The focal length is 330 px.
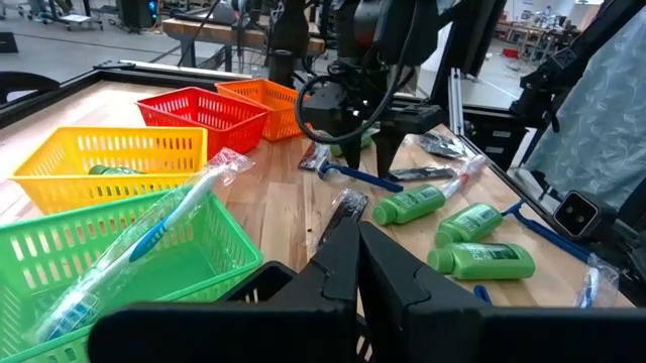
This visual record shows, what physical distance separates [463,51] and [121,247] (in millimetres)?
772

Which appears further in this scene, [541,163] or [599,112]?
[541,163]

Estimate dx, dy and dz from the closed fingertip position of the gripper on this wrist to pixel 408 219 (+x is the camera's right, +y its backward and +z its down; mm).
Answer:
(89, -279, 22)

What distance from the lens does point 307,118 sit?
0.37 meters

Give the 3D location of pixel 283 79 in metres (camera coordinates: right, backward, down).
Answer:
(-0.089, -0.699, -0.227)

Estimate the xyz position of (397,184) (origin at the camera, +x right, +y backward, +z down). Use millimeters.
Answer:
(106, -480, -1)

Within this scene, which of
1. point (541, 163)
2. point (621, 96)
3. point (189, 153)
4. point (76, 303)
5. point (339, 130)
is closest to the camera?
point (76, 303)

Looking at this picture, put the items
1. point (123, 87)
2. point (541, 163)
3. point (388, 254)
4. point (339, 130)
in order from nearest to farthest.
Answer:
point (388, 254) < point (339, 130) < point (123, 87) < point (541, 163)

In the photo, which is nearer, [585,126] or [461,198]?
[461,198]

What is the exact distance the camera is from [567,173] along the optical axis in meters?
2.63

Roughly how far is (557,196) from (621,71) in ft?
3.35

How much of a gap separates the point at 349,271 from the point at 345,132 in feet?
1.00

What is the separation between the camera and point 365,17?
11.84 inches

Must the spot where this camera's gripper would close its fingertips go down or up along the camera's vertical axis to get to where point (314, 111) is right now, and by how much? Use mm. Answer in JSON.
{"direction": "up", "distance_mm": 99}

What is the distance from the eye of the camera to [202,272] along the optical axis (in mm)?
285

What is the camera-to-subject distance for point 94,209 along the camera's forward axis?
0.824 ft

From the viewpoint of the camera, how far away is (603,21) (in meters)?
0.69

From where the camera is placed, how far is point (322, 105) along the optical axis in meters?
0.35

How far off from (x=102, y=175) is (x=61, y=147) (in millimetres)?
118

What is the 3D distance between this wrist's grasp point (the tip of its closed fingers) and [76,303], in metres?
0.22

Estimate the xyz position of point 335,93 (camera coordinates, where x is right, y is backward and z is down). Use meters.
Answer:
(0.012, -0.366, -0.103)

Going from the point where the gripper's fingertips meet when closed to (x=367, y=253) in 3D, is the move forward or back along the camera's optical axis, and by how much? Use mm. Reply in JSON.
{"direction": "back", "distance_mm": 27}

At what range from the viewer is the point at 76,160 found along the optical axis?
371 millimetres

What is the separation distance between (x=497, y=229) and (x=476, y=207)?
4.8 centimetres

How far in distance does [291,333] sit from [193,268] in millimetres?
283

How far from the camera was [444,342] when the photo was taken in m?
0.04

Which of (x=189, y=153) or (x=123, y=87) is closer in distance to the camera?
(x=189, y=153)
